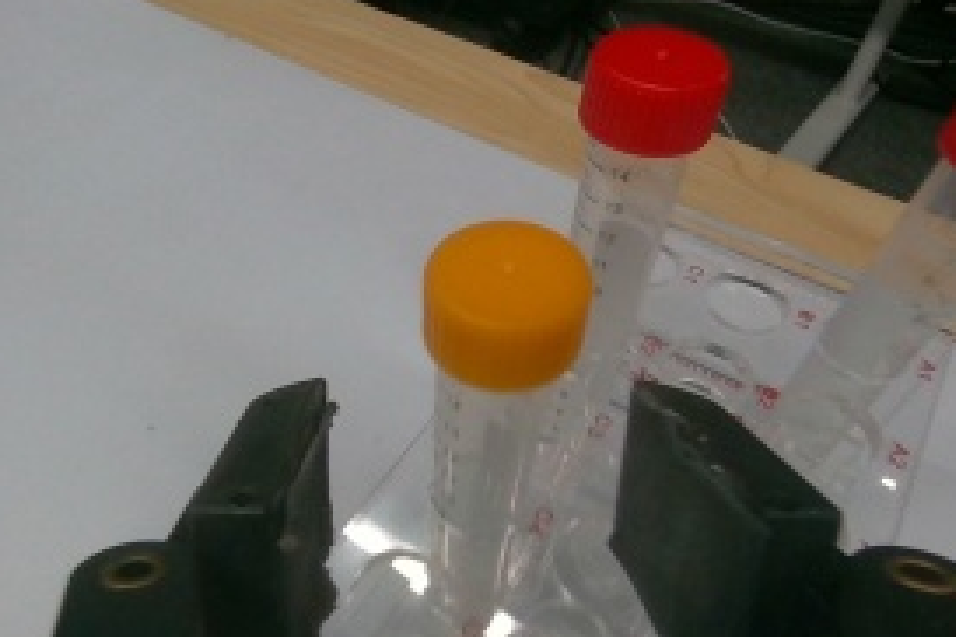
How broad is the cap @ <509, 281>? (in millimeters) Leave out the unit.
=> 19
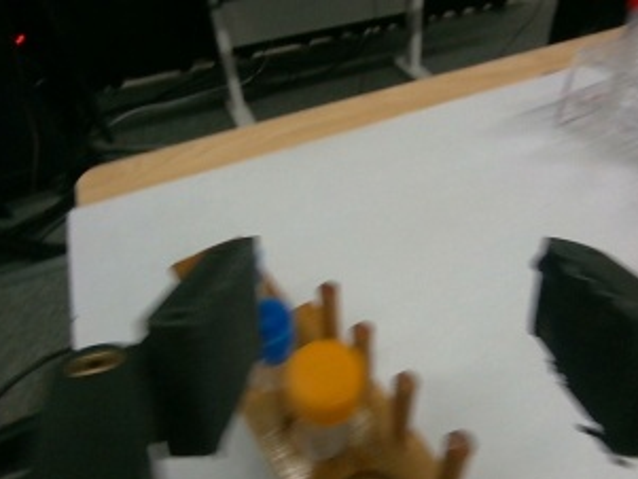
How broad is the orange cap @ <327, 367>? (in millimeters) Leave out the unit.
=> 21
